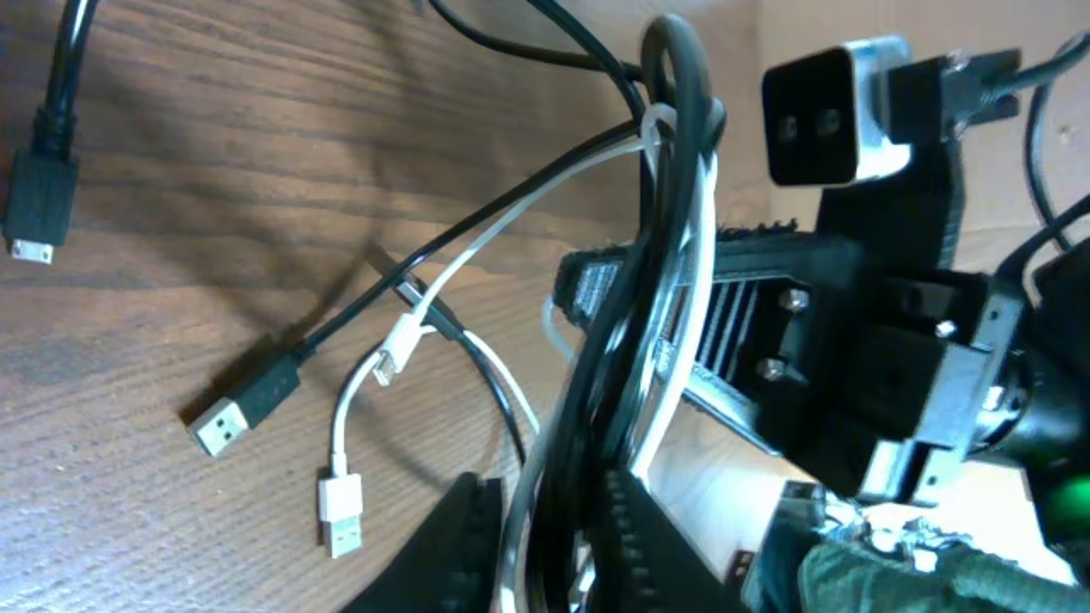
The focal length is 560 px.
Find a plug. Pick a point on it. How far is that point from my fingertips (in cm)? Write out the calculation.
Where the fingertips would meet: pixel (542, 502), depth ≈ 9.5 cm
Plug: pixel (338, 487), depth ≈ 19.5 cm
Forward = object depth - fingertip depth = 19.5 - 9.5 = 10.0 cm
Right of the fingertips ≈ -7.3 cm
Down from the fingertips ≈ 3.0 cm
Distance = √(forward² + right² + down²) = √(10.0² + (-7.3)² + 3.0²) = 12.7 cm
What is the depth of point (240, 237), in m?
0.17
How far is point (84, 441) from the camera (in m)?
0.14
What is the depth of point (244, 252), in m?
0.17
